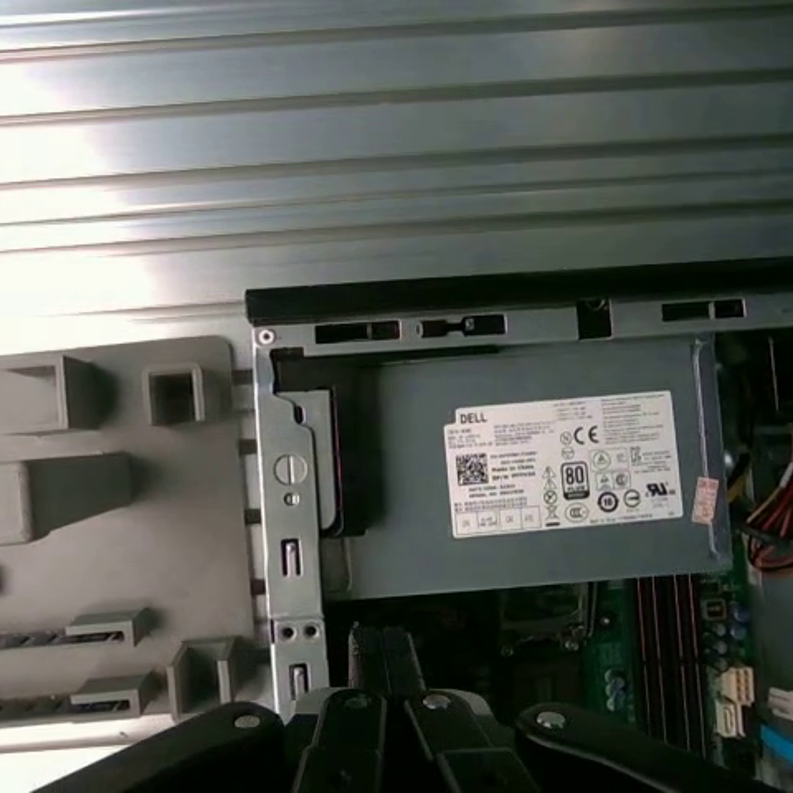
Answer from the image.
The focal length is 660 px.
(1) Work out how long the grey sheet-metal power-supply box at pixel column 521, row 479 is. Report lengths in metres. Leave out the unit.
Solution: 0.113
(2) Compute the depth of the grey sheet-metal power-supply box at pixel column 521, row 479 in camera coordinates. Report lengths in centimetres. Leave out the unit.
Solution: 21.4
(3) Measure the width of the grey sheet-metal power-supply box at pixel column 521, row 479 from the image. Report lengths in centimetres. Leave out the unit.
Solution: 7.8
